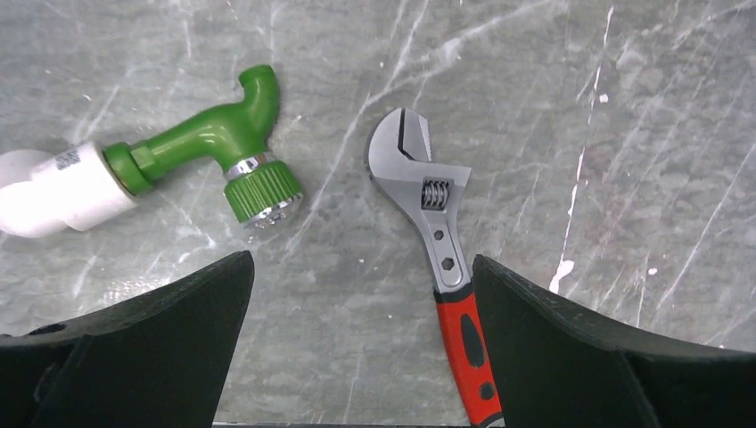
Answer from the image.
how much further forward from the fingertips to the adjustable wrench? Approximately 8.8 cm
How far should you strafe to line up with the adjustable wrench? 3.5 cm right
